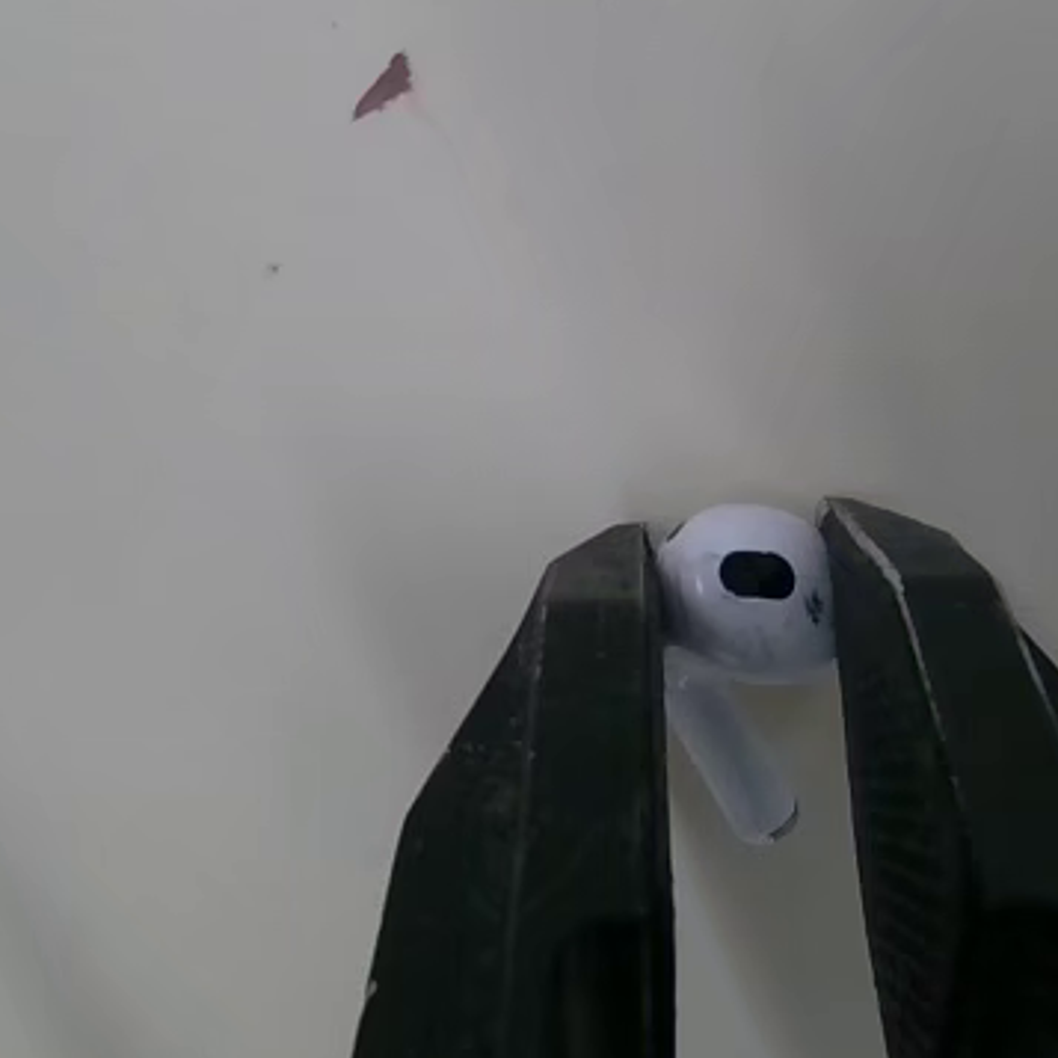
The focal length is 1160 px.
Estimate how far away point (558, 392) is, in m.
0.10
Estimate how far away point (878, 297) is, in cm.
9.8
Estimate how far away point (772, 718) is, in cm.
10.1
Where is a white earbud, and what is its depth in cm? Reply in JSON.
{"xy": [742, 573], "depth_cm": 9.6}
